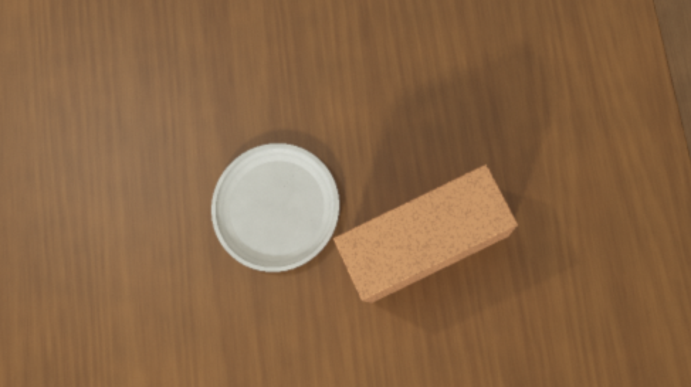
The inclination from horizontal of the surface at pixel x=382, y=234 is 0 deg.
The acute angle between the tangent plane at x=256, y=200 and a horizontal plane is 0 deg.
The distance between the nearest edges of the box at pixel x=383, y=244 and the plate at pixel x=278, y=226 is 1.9 cm.
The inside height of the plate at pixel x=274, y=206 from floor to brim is 1.0 cm.
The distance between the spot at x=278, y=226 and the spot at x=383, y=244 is 16.3 cm.
